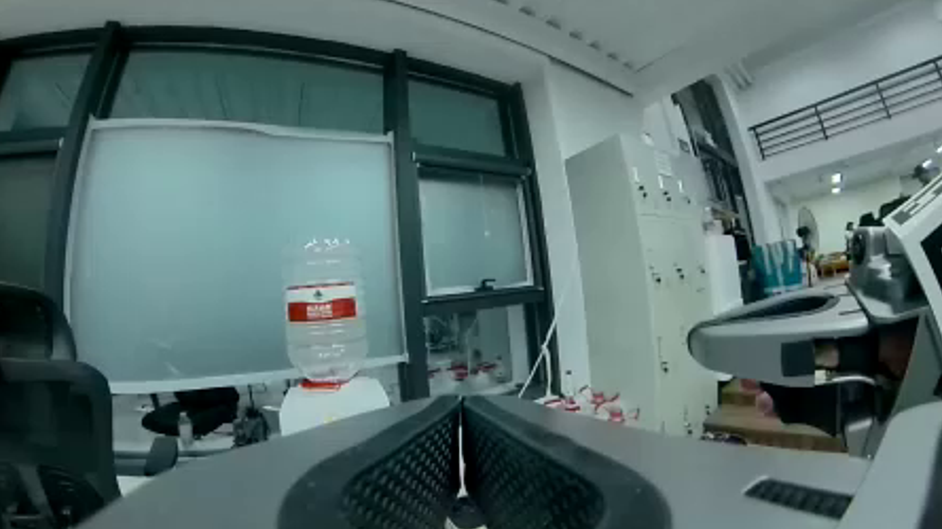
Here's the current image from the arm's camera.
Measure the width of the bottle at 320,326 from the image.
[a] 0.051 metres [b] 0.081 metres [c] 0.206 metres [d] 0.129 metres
c
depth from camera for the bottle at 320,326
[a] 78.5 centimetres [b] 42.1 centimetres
a
